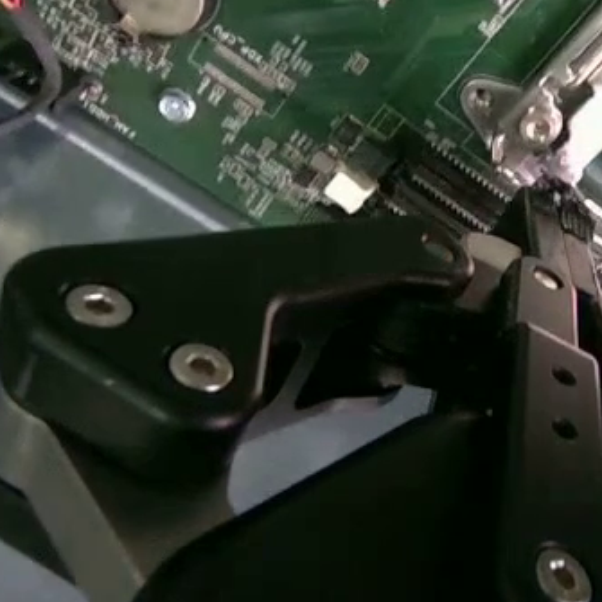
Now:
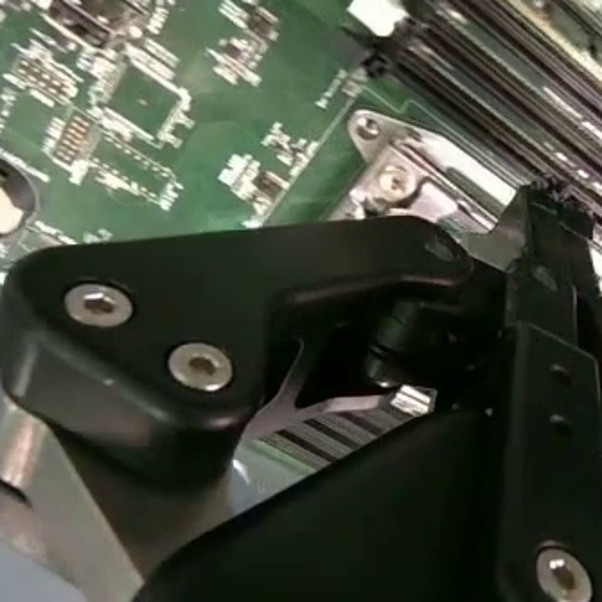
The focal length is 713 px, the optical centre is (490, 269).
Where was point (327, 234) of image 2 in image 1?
on the gripper
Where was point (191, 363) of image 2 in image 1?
on the gripper
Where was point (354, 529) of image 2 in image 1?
on the gripper
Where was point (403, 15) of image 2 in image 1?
out of view
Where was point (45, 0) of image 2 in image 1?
out of view
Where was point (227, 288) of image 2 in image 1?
on the gripper
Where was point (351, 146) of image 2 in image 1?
out of view
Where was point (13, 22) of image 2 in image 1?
out of view
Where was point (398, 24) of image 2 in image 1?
out of view
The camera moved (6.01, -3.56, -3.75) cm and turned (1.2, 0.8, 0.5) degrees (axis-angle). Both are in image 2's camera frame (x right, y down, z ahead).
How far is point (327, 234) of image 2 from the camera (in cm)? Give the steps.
Same point in image 1: it moves with the camera, so can't triangulate
Depth by eye ≈ 10.2 cm
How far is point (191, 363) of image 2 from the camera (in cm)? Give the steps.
Same point in image 1: it moves with the camera, so can't triangulate
Depth by eye ≈ 7.2 cm
